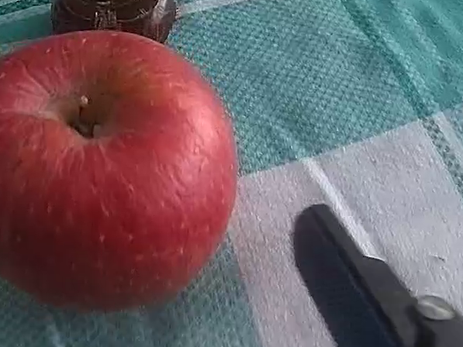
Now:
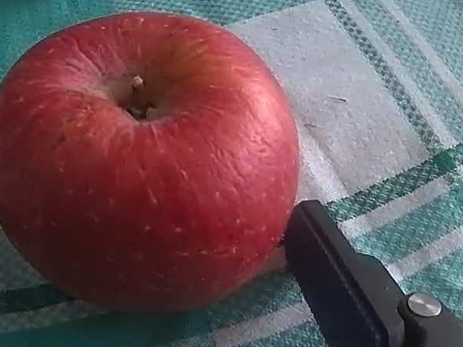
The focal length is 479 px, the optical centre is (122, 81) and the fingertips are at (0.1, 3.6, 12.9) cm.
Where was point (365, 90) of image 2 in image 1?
out of view
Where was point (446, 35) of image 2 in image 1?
out of view
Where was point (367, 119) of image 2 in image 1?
[462, 280]
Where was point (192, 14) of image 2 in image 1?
[281, 133]
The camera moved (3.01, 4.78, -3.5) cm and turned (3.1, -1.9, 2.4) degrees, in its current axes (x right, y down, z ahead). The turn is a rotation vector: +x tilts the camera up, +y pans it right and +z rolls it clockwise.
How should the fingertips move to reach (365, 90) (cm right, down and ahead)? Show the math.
In image 1: out of view, so can't triangulate
Estimated depth ≈ 14.0 cm
Right of the camera ≈ 7.8 cm
Down from the camera ≈ 0.3 cm
Offset = (right, down, depth) - fingertips = (7.8, 0.3, 14.0) - (0.1, 3.6, 12.9) = (7.7, -3.3, 1.1) cm
Between the fingers? no
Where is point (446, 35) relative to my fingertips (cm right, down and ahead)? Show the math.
In image 1: out of view, so can't triangulate
Estimated depth ≈ 14.6 cm
Right of the camera ≈ 11.9 cm
Down from the camera ≈ -1.7 cm
Offset = (right, down, depth) - fingertips = (11.9, -1.7, 14.6) - (0.1, 3.6, 12.9) = (11.8, -5.3, 1.7) cm
Between the fingers? no
